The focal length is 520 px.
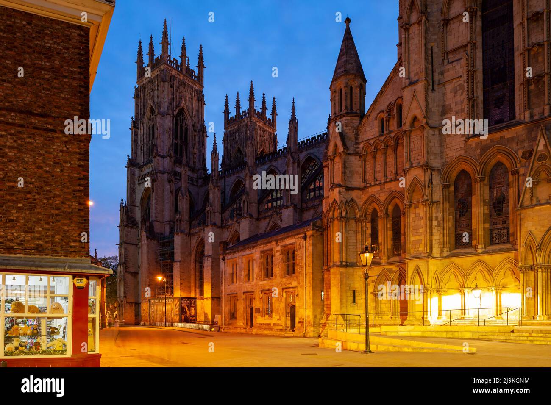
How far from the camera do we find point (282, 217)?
176 ft

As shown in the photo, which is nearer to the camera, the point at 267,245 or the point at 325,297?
the point at 325,297

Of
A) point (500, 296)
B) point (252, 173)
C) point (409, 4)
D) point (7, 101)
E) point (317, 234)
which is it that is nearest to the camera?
point (7, 101)

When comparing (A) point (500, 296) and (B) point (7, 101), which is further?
(A) point (500, 296)

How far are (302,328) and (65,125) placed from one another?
24.0 m

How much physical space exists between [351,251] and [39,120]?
69.3ft

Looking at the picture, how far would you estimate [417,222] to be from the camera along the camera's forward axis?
27344 mm

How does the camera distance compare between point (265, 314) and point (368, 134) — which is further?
point (265, 314)

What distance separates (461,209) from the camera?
88.7ft

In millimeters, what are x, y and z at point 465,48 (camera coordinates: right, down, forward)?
(10037, -8131, 27500)

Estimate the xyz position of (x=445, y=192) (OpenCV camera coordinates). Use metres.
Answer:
(8.93, -0.52, 27.27)

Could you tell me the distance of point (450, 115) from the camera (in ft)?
90.3

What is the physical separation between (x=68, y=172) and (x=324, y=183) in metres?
20.6

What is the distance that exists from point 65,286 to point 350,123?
23.0 meters

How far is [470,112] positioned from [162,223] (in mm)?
52611

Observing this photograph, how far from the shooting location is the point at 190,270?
6569 cm

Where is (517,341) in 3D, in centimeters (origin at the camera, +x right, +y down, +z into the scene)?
(950, 545, 2041)

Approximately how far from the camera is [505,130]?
25234 millimetres

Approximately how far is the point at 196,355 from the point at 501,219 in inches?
636

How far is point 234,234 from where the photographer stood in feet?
199

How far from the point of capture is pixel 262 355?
712 inches

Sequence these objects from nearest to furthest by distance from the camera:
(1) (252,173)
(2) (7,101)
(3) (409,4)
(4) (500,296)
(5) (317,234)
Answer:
(2) (7,101)
(4) (500,296)
(3) (409,4)
(5) (317,234)
(1) (252,173)

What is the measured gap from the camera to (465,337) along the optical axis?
2208cm
